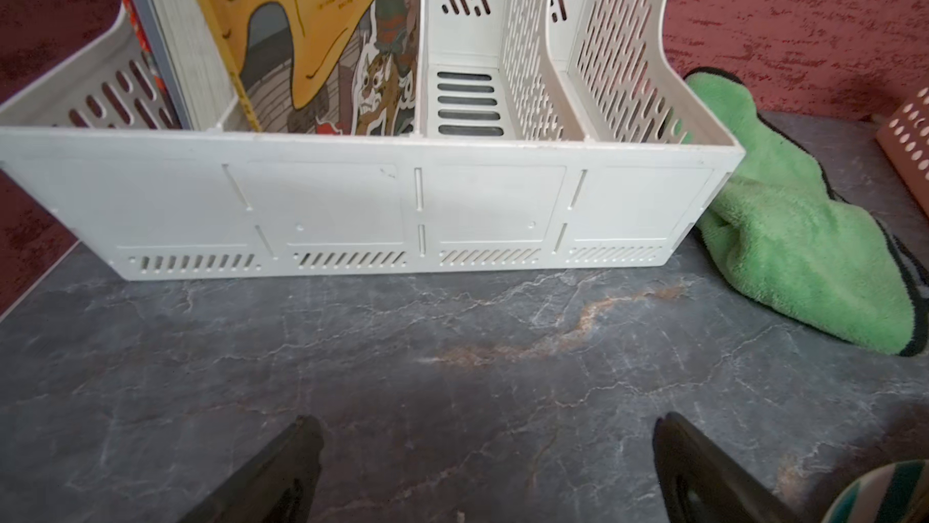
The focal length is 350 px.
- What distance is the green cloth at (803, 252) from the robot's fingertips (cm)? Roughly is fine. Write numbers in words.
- Twenty-four centimetres
